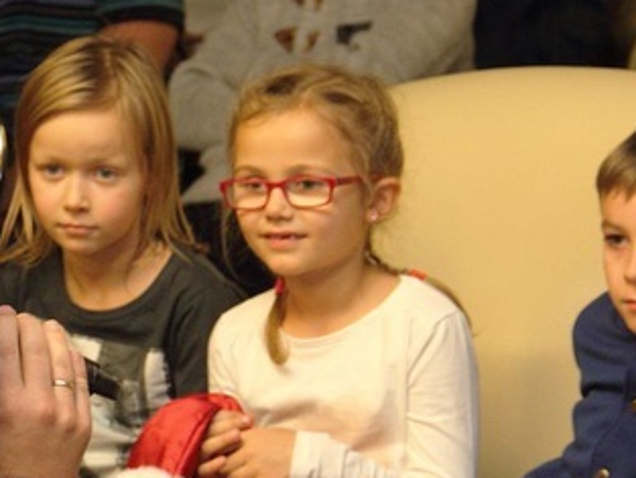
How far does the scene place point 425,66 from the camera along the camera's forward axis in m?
3.75

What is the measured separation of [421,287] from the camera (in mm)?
2781

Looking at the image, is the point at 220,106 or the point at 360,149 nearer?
the point at 360,149

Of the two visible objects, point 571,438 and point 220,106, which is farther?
point 220,106

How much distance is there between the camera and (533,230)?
298 cm

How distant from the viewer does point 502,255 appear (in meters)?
2.99

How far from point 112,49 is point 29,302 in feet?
1.28

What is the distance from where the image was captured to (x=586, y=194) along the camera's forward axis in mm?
2949

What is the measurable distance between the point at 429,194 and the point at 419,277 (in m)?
0.28

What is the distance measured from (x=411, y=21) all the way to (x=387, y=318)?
1133 mm

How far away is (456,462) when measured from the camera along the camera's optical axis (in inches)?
105

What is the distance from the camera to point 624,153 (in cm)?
259

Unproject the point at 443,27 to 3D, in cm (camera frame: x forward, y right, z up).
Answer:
(376, 23, 38)

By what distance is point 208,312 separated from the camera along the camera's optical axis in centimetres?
296

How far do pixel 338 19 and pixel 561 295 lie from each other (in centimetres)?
109

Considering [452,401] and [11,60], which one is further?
[11,60]

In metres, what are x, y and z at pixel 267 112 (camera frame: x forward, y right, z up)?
(2.80, -0.07, 0.17)

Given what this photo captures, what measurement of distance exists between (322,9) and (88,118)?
1.03 meters

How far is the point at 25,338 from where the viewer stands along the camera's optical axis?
1.66m

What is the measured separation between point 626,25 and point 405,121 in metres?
1.15

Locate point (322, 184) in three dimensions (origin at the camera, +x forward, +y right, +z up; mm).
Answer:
(2743, 5, 72)
